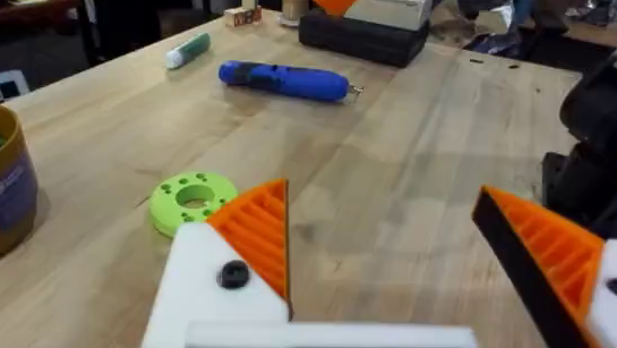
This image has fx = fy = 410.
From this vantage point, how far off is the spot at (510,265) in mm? 174 millimetres.
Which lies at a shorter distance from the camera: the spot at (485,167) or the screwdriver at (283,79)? The spot at (485,167).
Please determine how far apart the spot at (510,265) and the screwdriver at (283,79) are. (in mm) 505 millimetres.
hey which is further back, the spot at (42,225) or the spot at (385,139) The spot at (385,139).
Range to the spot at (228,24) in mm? 927 millimetres.
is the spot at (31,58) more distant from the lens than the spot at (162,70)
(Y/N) Y.
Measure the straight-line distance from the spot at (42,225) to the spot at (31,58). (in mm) 3117 millimetres.
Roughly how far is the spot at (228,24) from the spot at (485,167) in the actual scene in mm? 654 millimetres.
